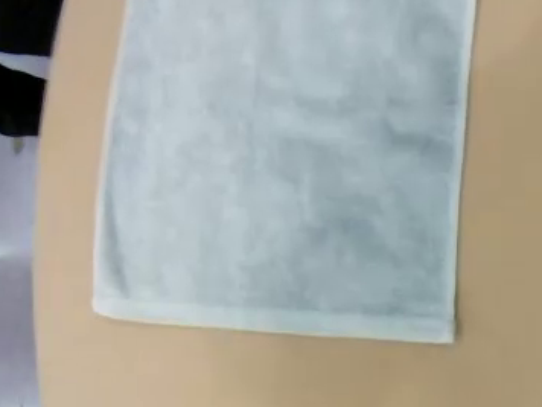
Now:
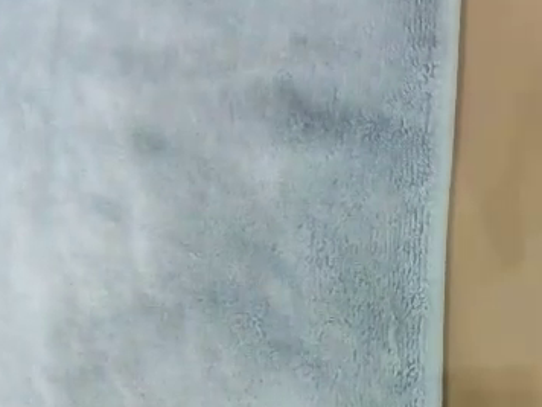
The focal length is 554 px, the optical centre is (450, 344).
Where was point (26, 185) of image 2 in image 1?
[237, 162]
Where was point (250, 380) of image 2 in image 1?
[358, 266]
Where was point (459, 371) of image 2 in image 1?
[464, 262]
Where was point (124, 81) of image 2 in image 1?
[299, 113]
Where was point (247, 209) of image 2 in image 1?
[364, 180]
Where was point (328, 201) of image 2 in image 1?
[403, 177]
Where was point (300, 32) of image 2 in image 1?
[391, 95]
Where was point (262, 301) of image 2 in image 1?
[368, 225]
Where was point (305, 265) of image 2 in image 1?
[391, 208]
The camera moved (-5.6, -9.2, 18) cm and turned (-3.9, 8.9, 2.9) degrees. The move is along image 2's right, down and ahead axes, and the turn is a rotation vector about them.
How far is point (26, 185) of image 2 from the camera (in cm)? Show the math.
In image 1: (237, 162)
Lens distortion: too large to triangulate
Depth by eye ≈ 17.9 cm
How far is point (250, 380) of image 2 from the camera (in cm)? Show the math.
In image 1: (358, 266)
Lens distortion: too large to triangulate
Depth by eye ≈ 19.9 cm
